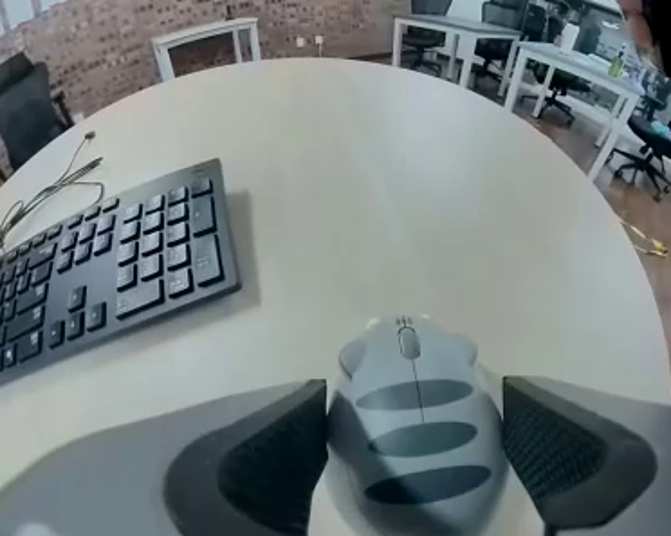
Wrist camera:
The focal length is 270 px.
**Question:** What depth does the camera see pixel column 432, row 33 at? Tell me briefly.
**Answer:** Approximately 2427mm.

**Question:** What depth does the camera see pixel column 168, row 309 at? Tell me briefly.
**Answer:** Depth: 153mm.

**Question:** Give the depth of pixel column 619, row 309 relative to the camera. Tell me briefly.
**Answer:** Somewhere near 126mm.

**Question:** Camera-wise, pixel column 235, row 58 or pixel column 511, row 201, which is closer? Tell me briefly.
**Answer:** Pixel column 511, row 201 sits closer.

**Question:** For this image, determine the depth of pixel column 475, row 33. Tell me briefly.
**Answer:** I'd say 1350mm.

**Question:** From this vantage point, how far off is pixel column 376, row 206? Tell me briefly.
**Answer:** About 211mm from the camera.

